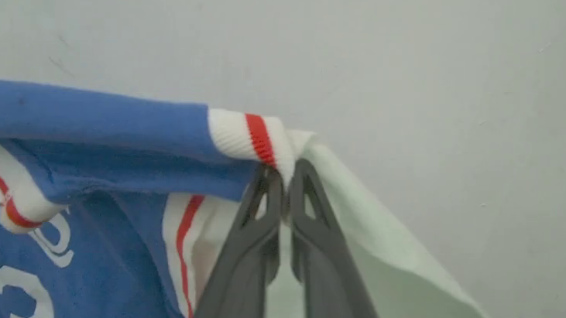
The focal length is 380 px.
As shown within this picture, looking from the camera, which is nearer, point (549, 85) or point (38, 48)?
point (549, 85)

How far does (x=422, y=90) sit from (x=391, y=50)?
0.034m

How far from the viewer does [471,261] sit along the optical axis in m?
0.297

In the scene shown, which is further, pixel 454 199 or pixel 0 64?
pixel 0 64

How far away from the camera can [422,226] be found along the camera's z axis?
29.7 cm

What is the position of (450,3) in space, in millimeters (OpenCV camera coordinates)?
(108, -100, 237)

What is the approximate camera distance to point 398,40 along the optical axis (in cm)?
25.1

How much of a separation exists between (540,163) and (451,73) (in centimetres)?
8.6

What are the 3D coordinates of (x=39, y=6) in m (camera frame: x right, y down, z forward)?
(-0.210, -0.131, 0.318)

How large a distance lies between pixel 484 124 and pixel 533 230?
0.088 m

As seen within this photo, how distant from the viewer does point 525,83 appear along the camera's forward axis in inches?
9.40

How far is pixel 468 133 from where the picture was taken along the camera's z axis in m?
0.261

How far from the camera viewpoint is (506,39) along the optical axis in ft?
0.762

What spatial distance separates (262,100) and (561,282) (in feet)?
0.852

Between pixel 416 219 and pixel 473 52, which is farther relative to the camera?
pixel 416 219

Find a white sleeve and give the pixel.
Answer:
[414,301]

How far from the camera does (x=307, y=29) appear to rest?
0.870 ft

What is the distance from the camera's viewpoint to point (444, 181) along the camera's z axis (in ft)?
0.913
